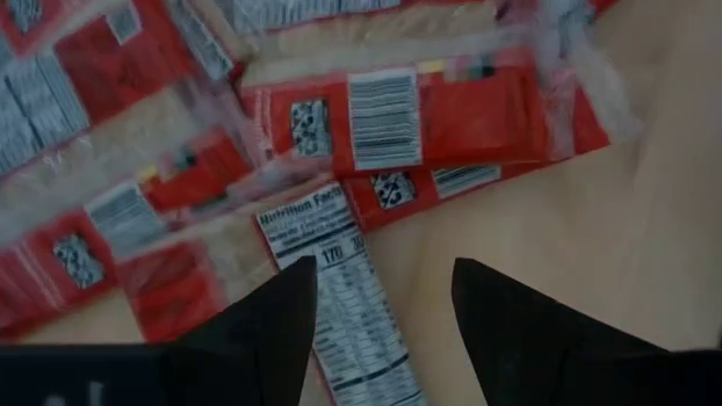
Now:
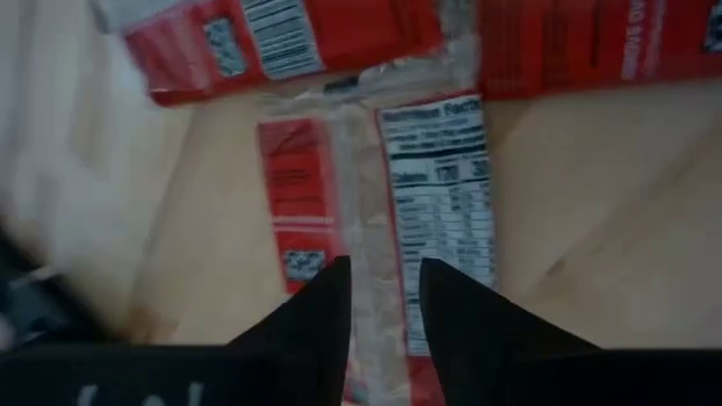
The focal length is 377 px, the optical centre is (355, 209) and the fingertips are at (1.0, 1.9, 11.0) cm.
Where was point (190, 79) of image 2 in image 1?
[45, 302]
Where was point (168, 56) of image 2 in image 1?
[10, 288]
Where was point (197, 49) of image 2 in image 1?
[46, 272]
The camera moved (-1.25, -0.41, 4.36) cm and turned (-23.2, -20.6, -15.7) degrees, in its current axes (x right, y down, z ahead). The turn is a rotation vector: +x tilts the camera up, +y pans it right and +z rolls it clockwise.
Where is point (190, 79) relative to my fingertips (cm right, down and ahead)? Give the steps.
In image 1: (45, 302)
Lens distortion: too large to triangulate
Depth by eye ≈ 18.3 cm
Right of the camera = (x − centre x) × depth / focal length = (190 − 355) × 18.3 / 377 = -8.0 cm
Down from the camera = (y − centre y) × depth / focal length = (79 − 209) × 18.3 / 377 = -6.3 cm
Offset = (right, down, depth) − fingertips = (-8.0, -6.3, 18.3) − (1.0, 1.9, 11.0) = (-9.0, -8.2, 7.3) cm
Would the fingertips close on that exact spot? no
